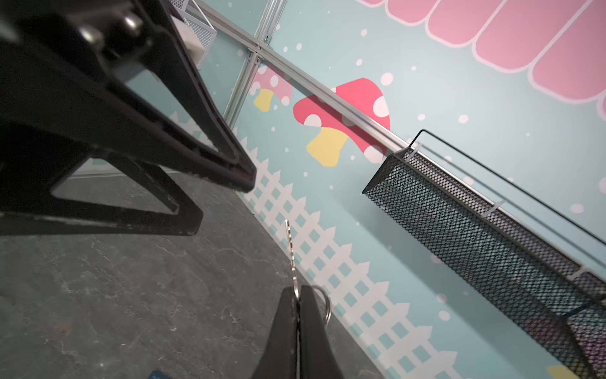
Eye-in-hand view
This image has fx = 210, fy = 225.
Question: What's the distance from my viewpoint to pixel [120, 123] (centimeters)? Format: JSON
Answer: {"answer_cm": 5.5}

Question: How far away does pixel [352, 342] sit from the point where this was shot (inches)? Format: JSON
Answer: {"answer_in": 20.9}

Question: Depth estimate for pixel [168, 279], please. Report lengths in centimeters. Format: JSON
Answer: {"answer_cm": 41.7}

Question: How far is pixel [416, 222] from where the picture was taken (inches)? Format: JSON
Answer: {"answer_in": 14.0}

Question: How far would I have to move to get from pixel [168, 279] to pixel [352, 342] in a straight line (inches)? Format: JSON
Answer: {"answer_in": 17.8}

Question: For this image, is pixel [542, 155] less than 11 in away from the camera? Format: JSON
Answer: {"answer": false}

